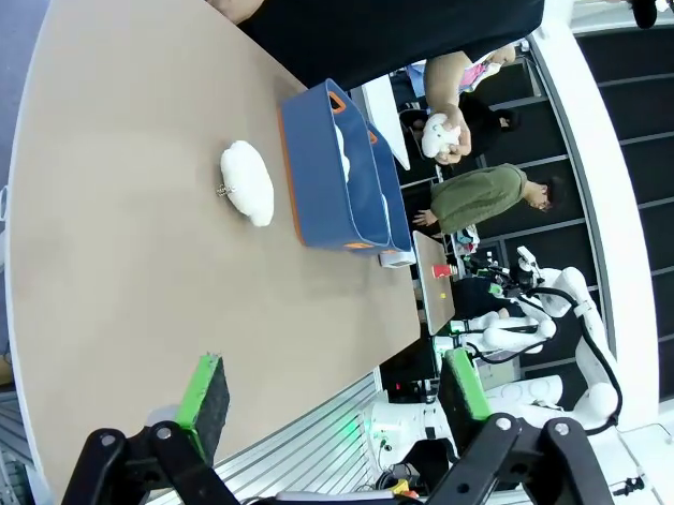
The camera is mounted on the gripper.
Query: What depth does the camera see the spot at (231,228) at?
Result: 47.7 centimeters.
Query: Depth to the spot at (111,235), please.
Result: 30.3 centimeters.
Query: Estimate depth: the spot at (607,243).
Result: 358.3 centimeters.
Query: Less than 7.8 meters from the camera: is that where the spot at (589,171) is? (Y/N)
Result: Y.
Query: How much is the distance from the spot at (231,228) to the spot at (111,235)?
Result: 18.6 centimeters.
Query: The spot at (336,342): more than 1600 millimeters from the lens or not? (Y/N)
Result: N.
